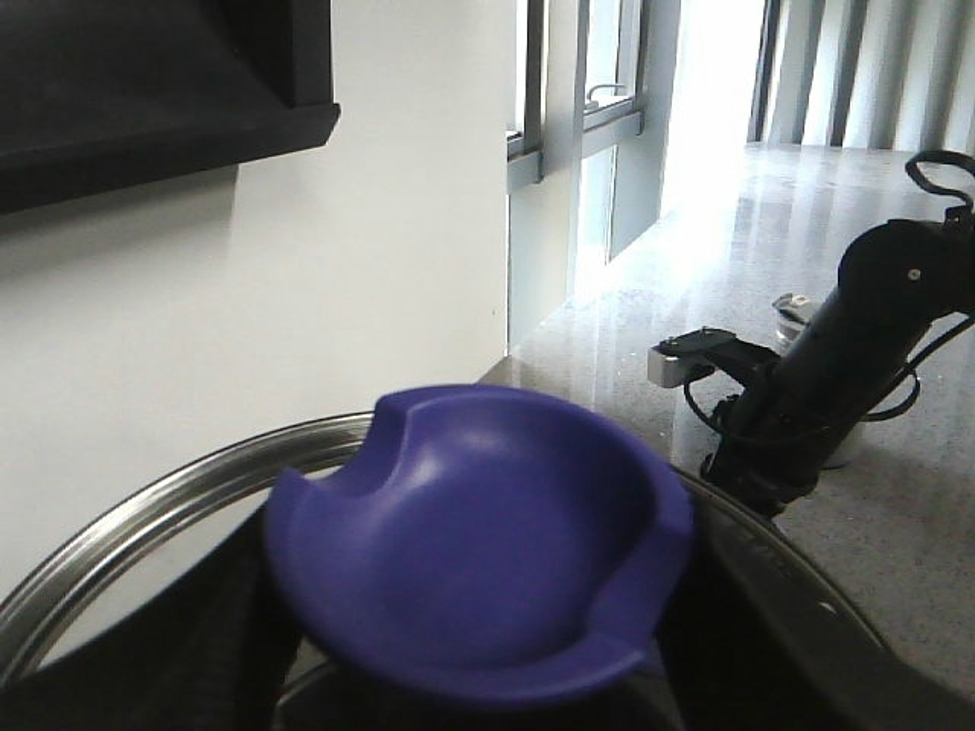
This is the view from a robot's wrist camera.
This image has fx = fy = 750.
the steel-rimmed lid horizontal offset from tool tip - left by 76 millimetres
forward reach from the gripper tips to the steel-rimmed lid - 47 millimetres
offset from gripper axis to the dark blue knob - left by 1 millimetre, then up by 8 millimetres
